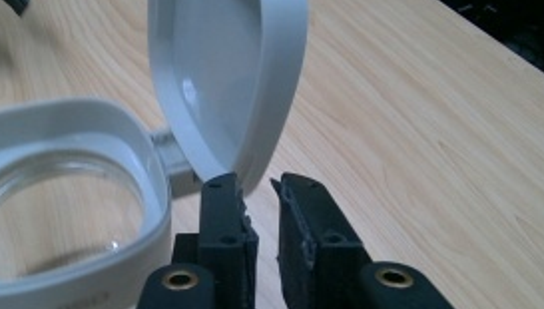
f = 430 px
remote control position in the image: No remote control in this image
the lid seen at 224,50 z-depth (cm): 17.7
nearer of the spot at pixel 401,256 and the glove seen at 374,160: Not in this picture
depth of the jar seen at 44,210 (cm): 23.9
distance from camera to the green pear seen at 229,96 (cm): Can't see any green pear
